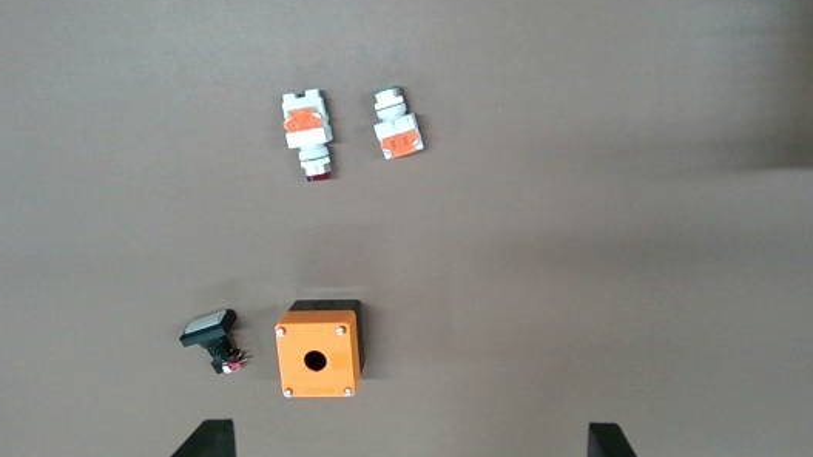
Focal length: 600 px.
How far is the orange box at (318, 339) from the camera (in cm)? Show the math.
True size ≈ 9.3 cm
Opposite edges: (317, 302), (322, 396)
Size in the image = √((322 - 317)² + (396 - 302)²) = 94 px
Depth = focal length × true size / size in the image = 600 × 9.3 / 94 = 59.4 cm
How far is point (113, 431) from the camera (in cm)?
67.0
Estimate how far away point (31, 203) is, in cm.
60.6
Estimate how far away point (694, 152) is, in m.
0.574
